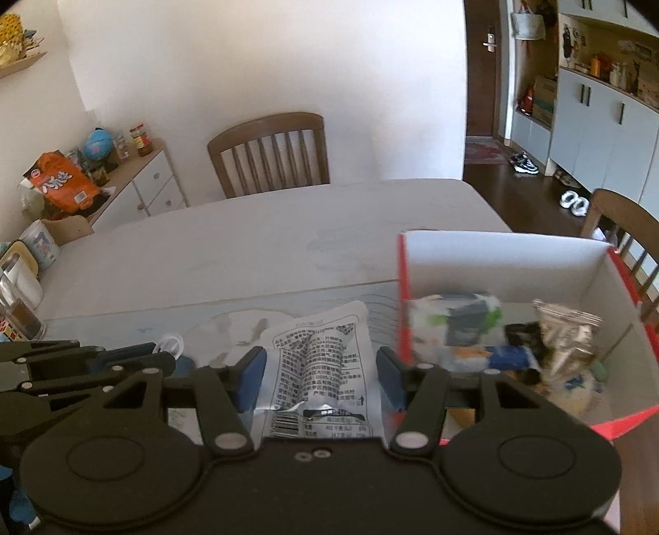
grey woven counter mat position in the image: not found
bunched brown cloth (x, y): can't see any bunched brown cloth
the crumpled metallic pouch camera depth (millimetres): 238
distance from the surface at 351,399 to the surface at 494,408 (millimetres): 69
